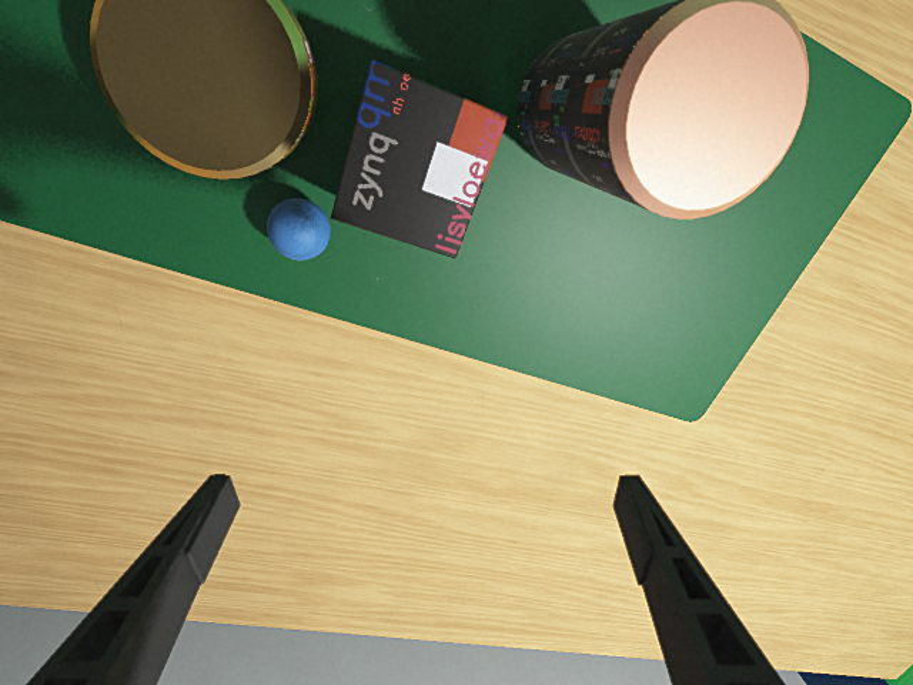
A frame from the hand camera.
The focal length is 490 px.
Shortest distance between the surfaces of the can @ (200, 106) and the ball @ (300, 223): 1.7cm
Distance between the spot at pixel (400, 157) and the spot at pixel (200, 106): 8.6cm
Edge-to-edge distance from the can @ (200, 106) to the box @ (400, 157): 2.1cm
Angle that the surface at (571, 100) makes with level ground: 90°
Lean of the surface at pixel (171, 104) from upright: 90°
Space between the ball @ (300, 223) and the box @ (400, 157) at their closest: 0.8cm
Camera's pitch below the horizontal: 62°
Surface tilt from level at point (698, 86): 0°
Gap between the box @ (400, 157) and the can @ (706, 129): 1.6cm
